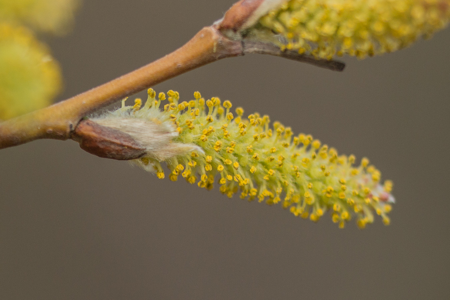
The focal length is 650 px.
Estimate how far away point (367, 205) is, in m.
0.080
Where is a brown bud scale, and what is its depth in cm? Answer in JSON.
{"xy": [107, 142], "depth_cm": 6.4}
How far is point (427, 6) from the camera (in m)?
0.057
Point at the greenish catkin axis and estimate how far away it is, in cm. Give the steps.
Pixel: (254, 158)
Endpoints: (94, 118), (389, 203)
Size in the image = √((389 - 94)² + (203 - 118)²) = 307 px
True size ≈ 3.5 cm
Distance from the camera = focal length × true size / size in the image = 650 × 3.5 / 307 = 7.4 cm
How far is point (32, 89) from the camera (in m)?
0.042
